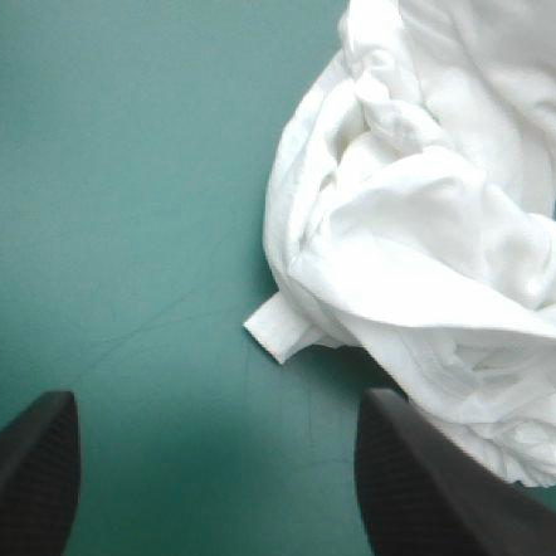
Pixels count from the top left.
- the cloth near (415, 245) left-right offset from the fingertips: 7.6 centimetres to the right
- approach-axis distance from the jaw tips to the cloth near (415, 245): 12.6 centimetres
